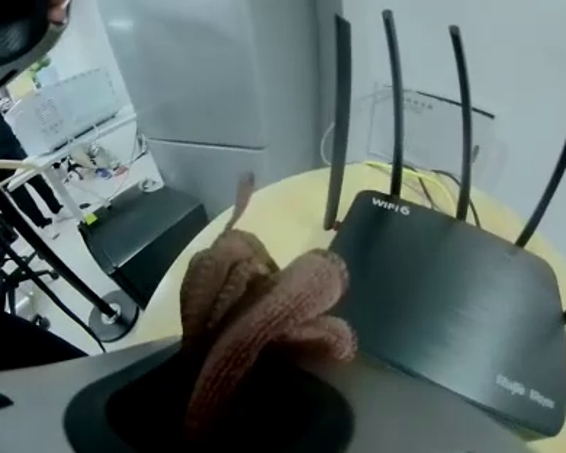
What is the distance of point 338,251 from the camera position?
0.651 ft

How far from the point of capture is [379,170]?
0.372 metres

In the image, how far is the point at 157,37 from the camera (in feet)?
1.264

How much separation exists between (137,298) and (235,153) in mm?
534

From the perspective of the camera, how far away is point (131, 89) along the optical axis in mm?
533

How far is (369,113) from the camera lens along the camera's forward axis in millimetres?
613

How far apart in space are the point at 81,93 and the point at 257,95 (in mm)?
829

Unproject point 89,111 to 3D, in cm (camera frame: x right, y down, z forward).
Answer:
(-80.3, -52.8, 63.4)

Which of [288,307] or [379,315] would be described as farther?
[379,315]

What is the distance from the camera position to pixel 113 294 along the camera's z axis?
846mm

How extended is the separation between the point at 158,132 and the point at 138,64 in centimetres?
23.2

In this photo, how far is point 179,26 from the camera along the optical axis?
358 mm

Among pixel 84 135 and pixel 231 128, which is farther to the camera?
pixel 84 135

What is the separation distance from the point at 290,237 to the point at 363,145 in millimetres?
552

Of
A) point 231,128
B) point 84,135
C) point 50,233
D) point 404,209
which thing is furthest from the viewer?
point 50,233

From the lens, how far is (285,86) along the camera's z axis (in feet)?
1.802

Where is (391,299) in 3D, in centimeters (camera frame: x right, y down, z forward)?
(8.5, 5.5, 16.6)
